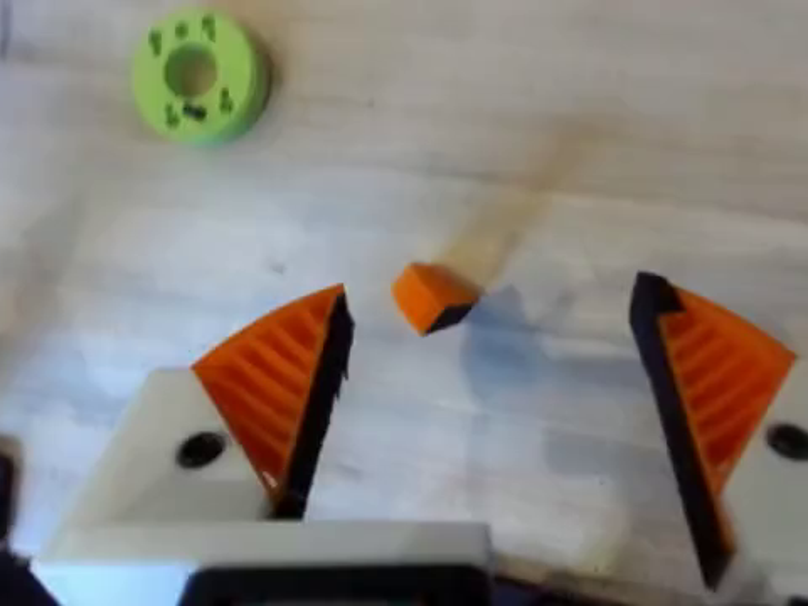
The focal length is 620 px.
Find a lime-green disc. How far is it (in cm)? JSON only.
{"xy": [199, 69], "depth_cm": 41.0}
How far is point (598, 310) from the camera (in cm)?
36.9
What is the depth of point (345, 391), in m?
0.391
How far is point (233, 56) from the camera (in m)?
0.395
